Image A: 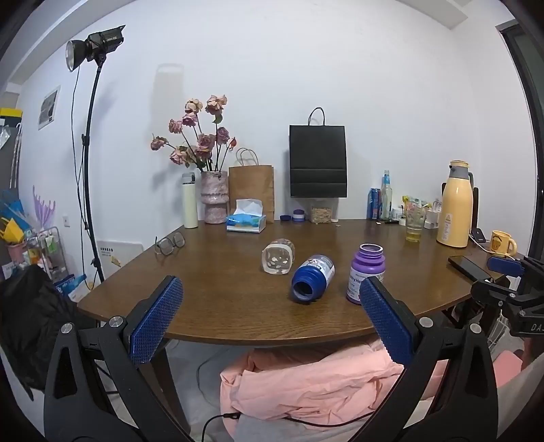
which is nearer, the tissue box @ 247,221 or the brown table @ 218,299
the brown table
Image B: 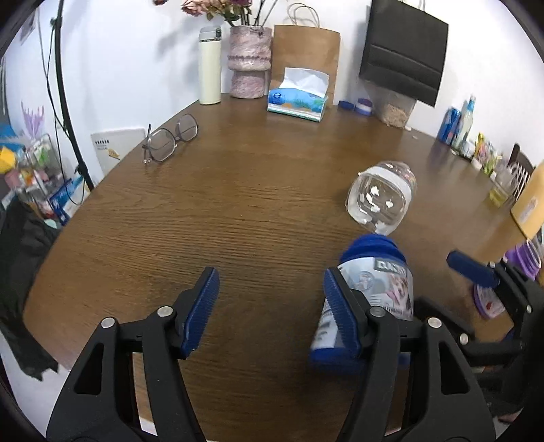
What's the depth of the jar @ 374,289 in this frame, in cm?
10.4 cm
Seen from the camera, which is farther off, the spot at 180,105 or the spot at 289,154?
the spot at 180,105
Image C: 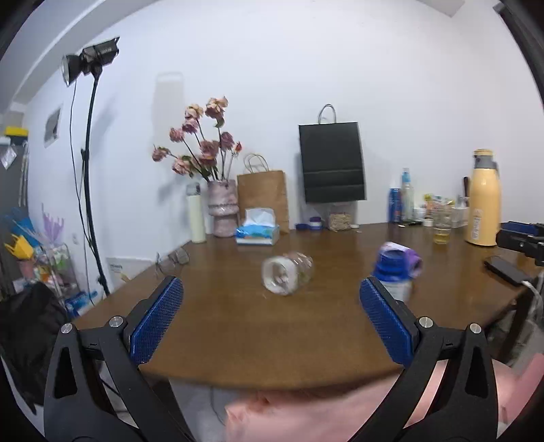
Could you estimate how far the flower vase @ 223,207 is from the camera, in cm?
85.4 cm
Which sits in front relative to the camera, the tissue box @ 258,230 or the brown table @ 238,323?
the brown table
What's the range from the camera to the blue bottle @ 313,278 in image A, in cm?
33.5 cm
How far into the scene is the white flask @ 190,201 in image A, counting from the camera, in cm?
84.6 cm
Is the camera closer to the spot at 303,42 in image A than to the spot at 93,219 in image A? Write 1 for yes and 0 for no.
1
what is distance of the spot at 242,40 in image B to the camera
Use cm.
43.1 cm
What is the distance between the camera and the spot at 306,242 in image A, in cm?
69.3 cm
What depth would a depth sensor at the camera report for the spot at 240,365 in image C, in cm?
20.3 cm
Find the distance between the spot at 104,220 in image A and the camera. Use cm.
103.6 cm
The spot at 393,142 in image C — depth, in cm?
87.4 cm
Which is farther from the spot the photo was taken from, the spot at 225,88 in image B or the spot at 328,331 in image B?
the spot at 225,88 in image B
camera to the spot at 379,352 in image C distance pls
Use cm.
19.3 cm
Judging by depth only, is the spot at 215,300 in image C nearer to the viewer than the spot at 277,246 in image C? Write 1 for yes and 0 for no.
1
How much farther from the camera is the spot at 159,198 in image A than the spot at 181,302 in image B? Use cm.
94.8 cm
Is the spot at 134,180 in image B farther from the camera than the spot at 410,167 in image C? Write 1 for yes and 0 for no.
0
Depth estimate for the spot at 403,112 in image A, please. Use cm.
94.6 cm
